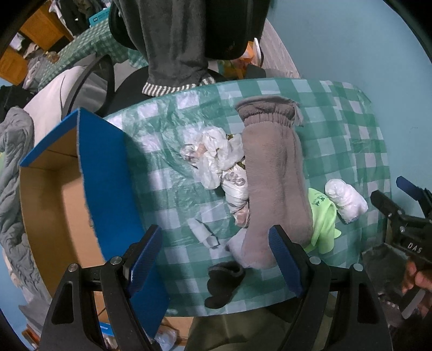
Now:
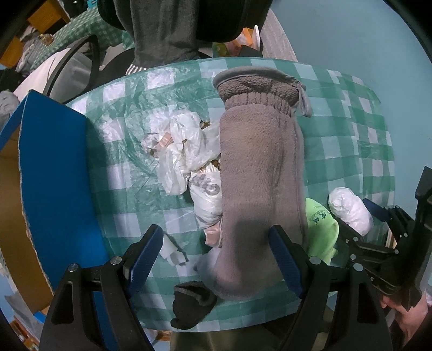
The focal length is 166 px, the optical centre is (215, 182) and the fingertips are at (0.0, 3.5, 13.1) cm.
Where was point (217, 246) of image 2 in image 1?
[244, 226]
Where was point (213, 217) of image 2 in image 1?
[241, 202]
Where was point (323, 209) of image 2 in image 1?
[321, 195]
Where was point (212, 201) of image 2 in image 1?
[240, 190]
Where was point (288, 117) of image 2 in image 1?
[288, 128]
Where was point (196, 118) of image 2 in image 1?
[222, 132]
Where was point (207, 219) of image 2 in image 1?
[237, 204]
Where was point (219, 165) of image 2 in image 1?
[243, 165]
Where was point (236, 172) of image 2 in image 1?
[255, 169]
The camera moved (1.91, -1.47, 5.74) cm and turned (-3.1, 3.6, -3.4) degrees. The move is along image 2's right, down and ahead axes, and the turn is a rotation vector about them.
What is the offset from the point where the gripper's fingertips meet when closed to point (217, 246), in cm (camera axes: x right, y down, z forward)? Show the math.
In image 1: (244, 226)
Lens distortion: small
With the camera's turn undone = (244, 226) rotated by (3.1, -3.6, 3.4) degrees = (231, 217)
Parallax in y = 217 - 246 = -29 px
Pixels from centre = 217 - 182 = 35 px
Depth = (focal length * move down - pixels from centre * move ahead) / parallax = (166 * (-1.47) - 35 * 5.74) / (-29) = (-244.02 - 200.9) / (-29) = -444.92 / (-29) = 15.3 cm
Right of the camera ~ 0.2 cm
Down from the camera ~ 6.3 cm
Offset = (right, down, depth) - fingertips = (0.2, 6.3, 15.3) - (0.0, 3.5, 13.1) = (0.2, 2.8, 2.2) cm
Between the fingers? no
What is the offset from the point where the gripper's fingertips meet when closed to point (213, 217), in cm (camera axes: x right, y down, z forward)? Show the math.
In image 1: (241, 202)
Lens distortion: small
With the camera's turn undone = (241, 202) rotated by (3.1, -3.6, 3.4) degrees = (229, 194)
Parallax in y = 194 - 217 = -23 px
Pixels from centre = 194 - 182 = 12 px
Depth = (focal length * move down - pixels from centre * move ahead) / parallax = (166 * (-1.47) - 12 * 5.74) / (-23) = (-244.02 - 68.88) / (-23) = -312.9 / (-23) = 13.6 cm
Right of the camera = (x - centre x) * depth / focal length = (213 - 215) * 13.6 / 166 = -0.2 cm
Down from the camera = (y - centre y) * depth / focal length = (217 - 182) * 13.6 / 166 = 2.9 cm
Offset = (right, down, depth) - fingertips = (-0.2, 2.9, 13.6) - (0.0, 3.5, 13.1) = (-0.2, -0.6, 0.5) cm
Between the fingers? maybe
